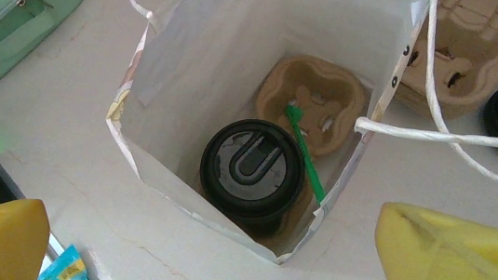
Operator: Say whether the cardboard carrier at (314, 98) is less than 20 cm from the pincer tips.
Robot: no
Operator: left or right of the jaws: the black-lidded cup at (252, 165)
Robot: right
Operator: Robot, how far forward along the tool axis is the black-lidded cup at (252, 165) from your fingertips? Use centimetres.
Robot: about 17.3 cm
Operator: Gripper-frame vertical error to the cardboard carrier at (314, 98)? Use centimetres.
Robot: down: 13.7 cm
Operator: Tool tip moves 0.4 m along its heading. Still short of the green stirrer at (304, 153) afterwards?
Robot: no
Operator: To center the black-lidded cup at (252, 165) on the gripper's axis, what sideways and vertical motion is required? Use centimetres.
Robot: right: 3.4 cm and down: 12.1 cm
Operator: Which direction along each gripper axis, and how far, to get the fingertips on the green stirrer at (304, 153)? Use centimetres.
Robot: right: 8.3 cm, down: 12.6 cm and forward: 19.6 cm
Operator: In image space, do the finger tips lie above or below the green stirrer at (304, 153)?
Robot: below
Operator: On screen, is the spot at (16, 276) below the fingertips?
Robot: yes
